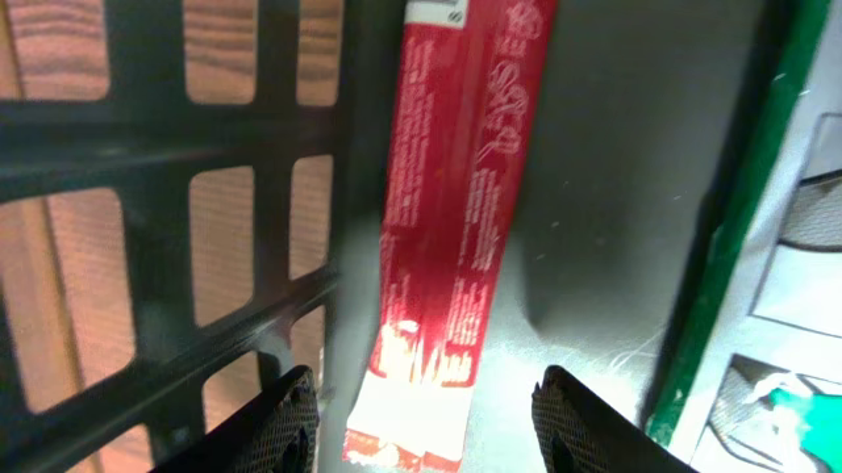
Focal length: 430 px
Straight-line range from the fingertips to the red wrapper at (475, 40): 7.7 cm.
